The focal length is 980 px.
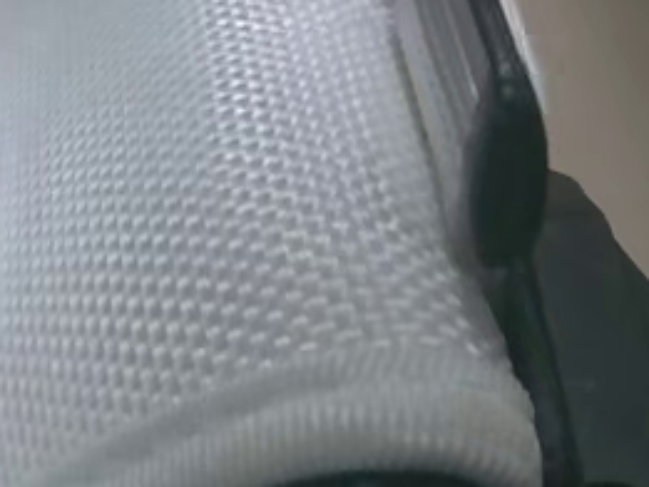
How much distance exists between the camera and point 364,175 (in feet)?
0.22

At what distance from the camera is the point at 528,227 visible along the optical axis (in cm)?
6.6

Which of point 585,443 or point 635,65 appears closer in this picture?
point 585,443

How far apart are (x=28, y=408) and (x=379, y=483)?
25 millimetres

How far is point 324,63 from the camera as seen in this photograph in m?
0.07

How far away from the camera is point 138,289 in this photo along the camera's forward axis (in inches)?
2.60

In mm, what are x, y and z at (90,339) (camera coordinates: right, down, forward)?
(-15, 6, 67)

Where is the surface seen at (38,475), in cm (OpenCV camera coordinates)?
(-1.8, 1.5, 6.5)

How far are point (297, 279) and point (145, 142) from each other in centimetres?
1.9

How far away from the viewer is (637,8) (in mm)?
143

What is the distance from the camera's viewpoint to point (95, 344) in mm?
66

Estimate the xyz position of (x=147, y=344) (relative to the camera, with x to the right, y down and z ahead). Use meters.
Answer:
(-0.011, 0.006, 0.063)

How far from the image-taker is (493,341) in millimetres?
63

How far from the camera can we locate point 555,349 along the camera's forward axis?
0.06 metres

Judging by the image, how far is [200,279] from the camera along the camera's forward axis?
0.06 meters

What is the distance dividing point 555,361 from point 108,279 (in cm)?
3.0

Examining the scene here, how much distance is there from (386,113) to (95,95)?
2.6 centimetres

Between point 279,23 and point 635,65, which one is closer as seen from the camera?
point 279,23
